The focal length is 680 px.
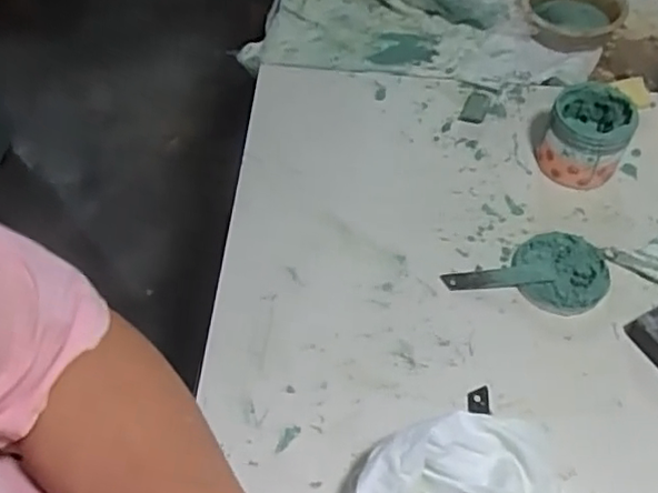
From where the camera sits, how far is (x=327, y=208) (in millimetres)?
670

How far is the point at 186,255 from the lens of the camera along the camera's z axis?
5.296 feet

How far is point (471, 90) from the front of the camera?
2.488ft

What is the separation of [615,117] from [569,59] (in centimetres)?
16.3

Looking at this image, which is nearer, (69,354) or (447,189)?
(69,354)

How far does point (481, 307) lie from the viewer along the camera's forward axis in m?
0.605

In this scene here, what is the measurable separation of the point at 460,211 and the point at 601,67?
32.9 cm

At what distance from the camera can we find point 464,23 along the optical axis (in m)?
0.834

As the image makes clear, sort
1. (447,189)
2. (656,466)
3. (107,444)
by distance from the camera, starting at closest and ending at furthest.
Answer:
(107,444), (656,466), (447,189)

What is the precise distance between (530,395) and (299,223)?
0.265 m

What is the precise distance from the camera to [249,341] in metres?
0.579

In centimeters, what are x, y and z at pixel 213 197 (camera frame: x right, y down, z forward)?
(-30.2, -13.0, 179.0)

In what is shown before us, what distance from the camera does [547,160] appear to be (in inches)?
27.00

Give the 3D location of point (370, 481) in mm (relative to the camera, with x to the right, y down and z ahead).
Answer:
(29, 161, 465)

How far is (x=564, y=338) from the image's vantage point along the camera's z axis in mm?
590

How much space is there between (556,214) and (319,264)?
24.4 cm

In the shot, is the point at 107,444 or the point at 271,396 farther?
the point at 271,396

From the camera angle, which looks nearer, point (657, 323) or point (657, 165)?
point (657, 323)

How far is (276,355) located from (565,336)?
0.252m

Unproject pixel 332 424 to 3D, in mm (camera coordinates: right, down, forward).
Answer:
(3, 143, 544)

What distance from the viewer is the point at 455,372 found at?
22.39 inches

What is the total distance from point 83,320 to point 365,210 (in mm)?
384

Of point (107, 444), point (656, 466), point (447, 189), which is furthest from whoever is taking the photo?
point (447, 189)
